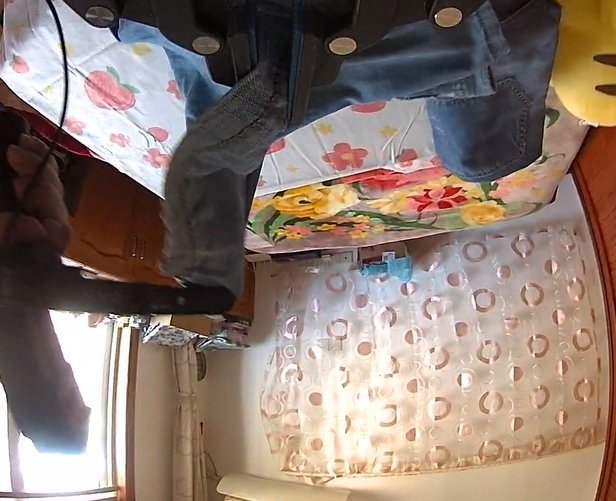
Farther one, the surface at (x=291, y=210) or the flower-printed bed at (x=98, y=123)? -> The surface at (x=291, y=210)
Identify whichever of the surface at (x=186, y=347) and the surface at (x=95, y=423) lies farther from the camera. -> The surface at (x=186, y=347)
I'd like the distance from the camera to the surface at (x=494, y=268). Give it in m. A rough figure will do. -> 1.8 m
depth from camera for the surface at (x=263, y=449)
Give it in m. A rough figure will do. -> 2.0 m
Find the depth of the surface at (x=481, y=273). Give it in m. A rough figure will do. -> 1.8 m
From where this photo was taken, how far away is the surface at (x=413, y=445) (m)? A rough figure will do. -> 1.7 m
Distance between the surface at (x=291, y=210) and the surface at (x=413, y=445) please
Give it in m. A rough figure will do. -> 1.5 m
